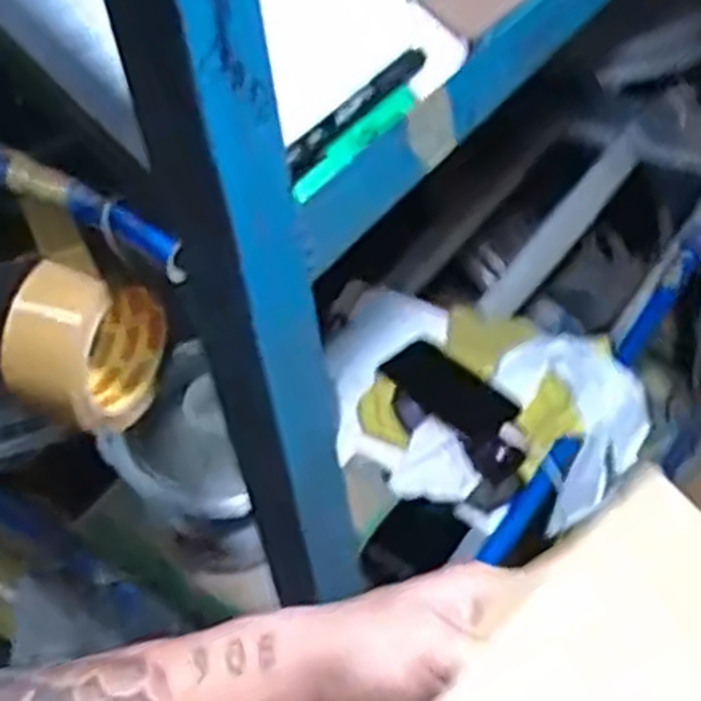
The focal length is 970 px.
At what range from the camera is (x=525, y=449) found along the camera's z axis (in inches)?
42.38

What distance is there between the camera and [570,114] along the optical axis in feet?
4.94

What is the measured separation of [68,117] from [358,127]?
155mm

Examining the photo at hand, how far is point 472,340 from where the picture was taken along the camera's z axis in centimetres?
120.4

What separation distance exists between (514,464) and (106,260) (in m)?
0.64

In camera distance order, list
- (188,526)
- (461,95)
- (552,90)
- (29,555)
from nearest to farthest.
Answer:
(461,95)
(188,526)
(552,90)
(29,555)

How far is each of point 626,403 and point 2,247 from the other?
0.70m

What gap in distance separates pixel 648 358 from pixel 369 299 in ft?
2.72

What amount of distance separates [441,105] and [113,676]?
13.64 inches

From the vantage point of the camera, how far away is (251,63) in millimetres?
406

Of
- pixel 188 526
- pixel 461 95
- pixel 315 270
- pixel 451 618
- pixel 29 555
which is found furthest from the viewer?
pixel 29 555

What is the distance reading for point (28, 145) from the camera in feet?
1.81

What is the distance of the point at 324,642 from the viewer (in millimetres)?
429

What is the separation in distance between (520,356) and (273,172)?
740mm

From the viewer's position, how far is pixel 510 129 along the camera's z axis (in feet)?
4.77

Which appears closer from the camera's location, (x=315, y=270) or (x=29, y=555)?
(x=315, y=270)

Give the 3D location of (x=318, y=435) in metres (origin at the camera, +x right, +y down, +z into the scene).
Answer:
(-0.018, 0.048, 0.565)

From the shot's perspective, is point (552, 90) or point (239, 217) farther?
point (552, 90)

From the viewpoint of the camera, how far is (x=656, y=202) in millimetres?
1701

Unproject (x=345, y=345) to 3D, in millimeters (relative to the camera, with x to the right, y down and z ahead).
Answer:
(-5, -6, 1130)

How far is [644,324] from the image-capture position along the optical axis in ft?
4.10

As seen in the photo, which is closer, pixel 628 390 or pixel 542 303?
pixel 628 390

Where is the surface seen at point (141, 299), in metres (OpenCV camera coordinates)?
(-0.129, -0.032, 0.605)
